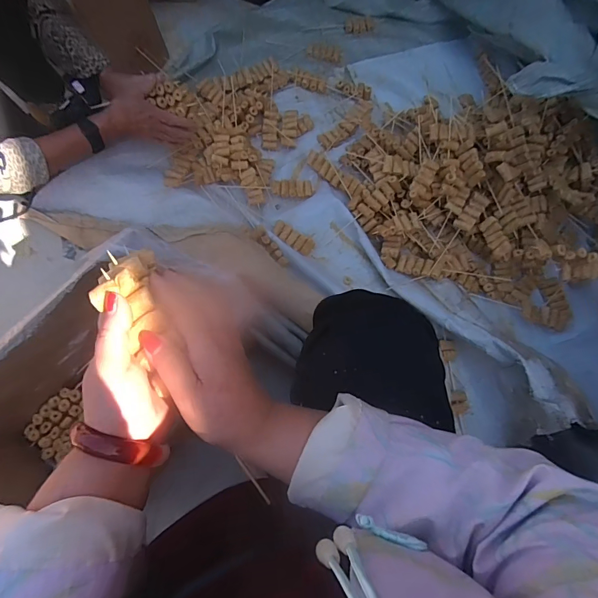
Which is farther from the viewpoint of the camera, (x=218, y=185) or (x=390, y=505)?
(x=218, y=185)

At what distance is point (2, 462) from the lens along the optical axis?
1.904 feet

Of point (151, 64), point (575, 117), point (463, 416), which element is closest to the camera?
point (463, 416)

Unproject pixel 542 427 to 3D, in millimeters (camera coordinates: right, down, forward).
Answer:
(404, 213, 652)

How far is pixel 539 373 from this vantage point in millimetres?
680

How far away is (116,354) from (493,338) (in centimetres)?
64.7

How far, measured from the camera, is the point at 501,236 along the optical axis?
801mm

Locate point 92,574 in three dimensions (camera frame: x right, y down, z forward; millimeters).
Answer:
(-131, 175, 249)

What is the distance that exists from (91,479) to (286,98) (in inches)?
39.17

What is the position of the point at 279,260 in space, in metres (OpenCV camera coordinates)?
(-0.043, -0.084, 0.845)

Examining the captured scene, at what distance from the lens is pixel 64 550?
0.239 meters

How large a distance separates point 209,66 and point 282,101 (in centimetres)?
19.7

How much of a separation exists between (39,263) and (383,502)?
0.913 meters

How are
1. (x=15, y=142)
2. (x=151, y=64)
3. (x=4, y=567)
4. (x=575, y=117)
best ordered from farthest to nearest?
(x=151, y=64) > (x=575, y=117) > (x=15, y=142) > (x=4, y=567)

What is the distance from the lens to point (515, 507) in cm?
25.3

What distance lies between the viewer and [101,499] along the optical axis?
0.259 meters

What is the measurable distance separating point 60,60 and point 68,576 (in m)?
0.895

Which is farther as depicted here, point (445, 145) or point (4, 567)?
point (445, 145)

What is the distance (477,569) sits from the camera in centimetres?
25.3

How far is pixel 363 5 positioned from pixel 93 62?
77.2cm

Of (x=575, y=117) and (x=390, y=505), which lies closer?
(x=390, y=505)

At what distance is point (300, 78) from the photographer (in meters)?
1.016

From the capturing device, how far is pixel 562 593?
20.4 centimetres
